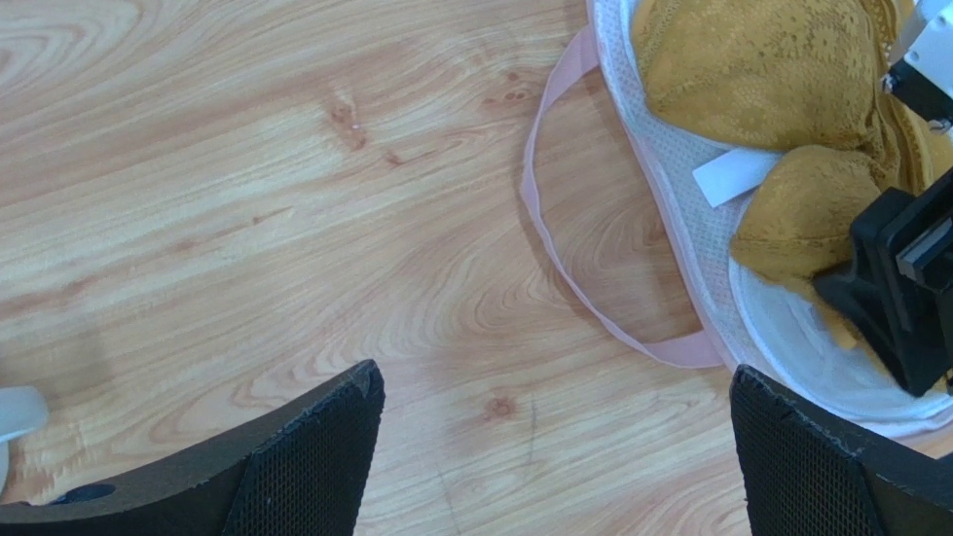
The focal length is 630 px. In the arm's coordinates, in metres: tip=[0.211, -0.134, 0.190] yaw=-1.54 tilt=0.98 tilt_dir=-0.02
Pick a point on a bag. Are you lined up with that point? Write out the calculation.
Bag: pixel (763, 332)
Going straight down, the gripper lands at: (527, 369)
Error right in the picture ≈ 0.116 m
Error up in the picture ≈ 0.019 m
Picture right, in the arm's axes = (cos(yaw), sin(yaw)) = (cos(-1.54), sin(-1.54)) = (0.031, -1.000)
Picture up, in the arm's axes = (-sin(yaw), cos(yaw)) = (1.000, 0.031)
Move = error right · picture right + error up · picture up = 0.116 · (0.031, -1.000) + 0.019 · (1.000, 0.031) = (0.023, -0.115) m
New position = tip + move = (0.211, -0.134) + (0.023, -0.115) = (0.234, -0.249) m
Length of the move = √(0.023² + (-0.115)²) = 0.117 m
Lined up (within 0.02 m)? 0.117 ≥ 0.02, so no
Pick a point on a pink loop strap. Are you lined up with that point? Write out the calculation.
Pink loop strap: pixel (685, 351)
Going straight down, the gripper lands at: (527, 369)
Error right in the picture ≈ 0.085 m
Error up in the picture ≈ 0.010 m
Picture right, in the arm's axes = (cos(yaw), sin(yaw)) = (cos(-1.54), sin(-1.54)) = (0.031, -1.000)
Picture up, in the arm's axes = (-sin(yaw), cos(yaw)) = (1.000, 0.031)
Move = error right · picture right + error up · picture up = 0.085 · (0.031, -1.000) + 0.010 · (1.000, 0.031) = (0.013, -0.085) m
New position = tip + move = (0.211, -0.134) + (0.013, -0.085) = (0.224, -0.219) m
Length of the move = √(0.013² + (-0.085)²) = 0.086 m
Lined up (within 0.02 m)? 0.086 ≥ 0.02, so no
